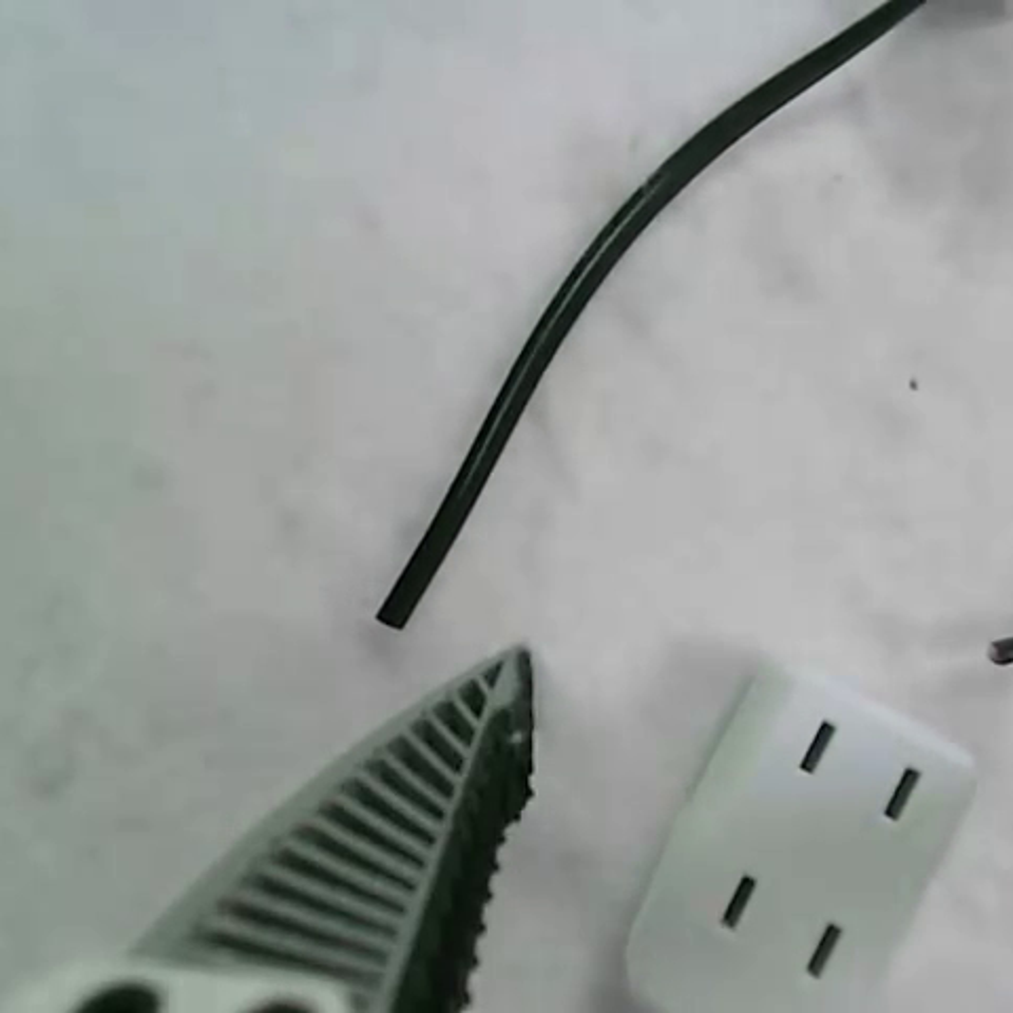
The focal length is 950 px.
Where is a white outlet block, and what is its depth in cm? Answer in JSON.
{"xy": [800, 845], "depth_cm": 13.4}
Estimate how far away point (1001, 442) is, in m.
0.134
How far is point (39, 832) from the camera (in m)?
0.138
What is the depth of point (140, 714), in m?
0.138
